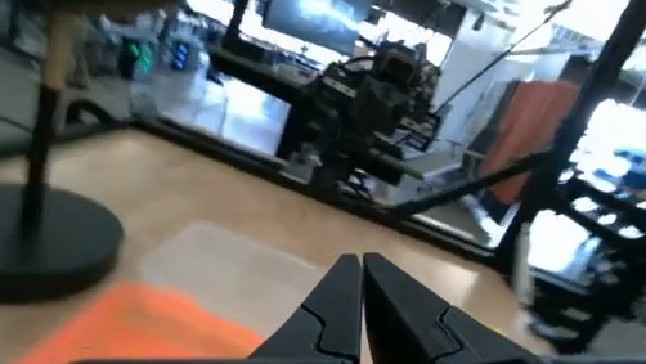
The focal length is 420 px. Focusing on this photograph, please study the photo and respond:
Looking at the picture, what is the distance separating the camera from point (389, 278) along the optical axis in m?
0.088

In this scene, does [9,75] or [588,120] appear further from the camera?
[9,75]

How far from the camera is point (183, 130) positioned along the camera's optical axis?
2.628 ft

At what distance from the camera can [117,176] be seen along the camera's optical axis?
551 mm

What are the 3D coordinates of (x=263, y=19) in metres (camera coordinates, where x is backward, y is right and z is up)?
(-1.155, -0.164, 0.445)

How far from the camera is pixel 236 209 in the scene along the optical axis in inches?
23.30

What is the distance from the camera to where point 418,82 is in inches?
23.59

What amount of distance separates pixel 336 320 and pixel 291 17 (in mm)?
1288

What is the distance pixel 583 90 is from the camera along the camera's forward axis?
68.1 cm

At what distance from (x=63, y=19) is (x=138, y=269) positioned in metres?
0.220

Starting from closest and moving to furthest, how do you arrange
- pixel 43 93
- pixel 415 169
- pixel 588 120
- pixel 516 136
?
pixel 43 93
pixel 588 120
pixel 415 169
pixel 516 136

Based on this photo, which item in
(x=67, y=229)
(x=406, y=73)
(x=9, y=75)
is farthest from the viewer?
(x=9, y=75)

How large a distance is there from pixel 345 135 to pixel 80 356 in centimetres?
54.2

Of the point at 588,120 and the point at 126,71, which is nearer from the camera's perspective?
the point at 588,120

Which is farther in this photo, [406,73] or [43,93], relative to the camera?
[406,73]

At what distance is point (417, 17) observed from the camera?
402.0cm

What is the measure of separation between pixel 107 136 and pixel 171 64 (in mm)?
4198

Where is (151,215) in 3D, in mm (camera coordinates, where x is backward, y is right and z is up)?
(-489, -203, -40)

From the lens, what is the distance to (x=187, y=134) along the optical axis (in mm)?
786

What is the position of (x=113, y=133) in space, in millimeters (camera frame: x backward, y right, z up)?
(-690, -347, 81)

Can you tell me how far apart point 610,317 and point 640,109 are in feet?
13.148

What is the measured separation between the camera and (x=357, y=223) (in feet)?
2.377

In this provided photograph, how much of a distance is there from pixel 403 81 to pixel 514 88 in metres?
3.583
